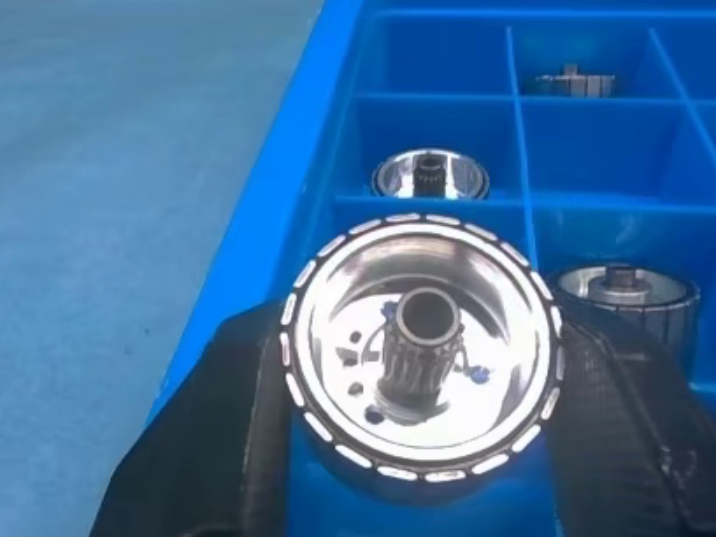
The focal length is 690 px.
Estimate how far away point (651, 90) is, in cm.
23.7
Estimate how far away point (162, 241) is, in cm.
24.0
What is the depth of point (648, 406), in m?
0.070
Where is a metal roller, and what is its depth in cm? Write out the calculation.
Location: (423, 327)
Edges: (357, 226), (488, 472)
Size in the image = √((488 − 357)² + (472 − 226)²) = 279 px
Actual size ≈ 3.8 cm
Depth = focal length × actual size / size in the image = 690 × 3.8 / 279 = 9.4 cm
